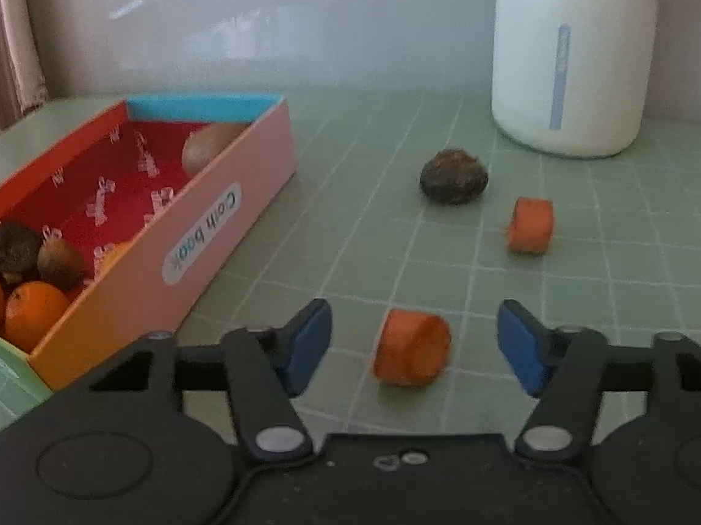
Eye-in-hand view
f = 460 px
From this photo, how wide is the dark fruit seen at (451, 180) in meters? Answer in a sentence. That'd be about 0.039 m.
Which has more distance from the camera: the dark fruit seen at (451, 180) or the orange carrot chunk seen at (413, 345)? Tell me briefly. Farther: the dark fruit
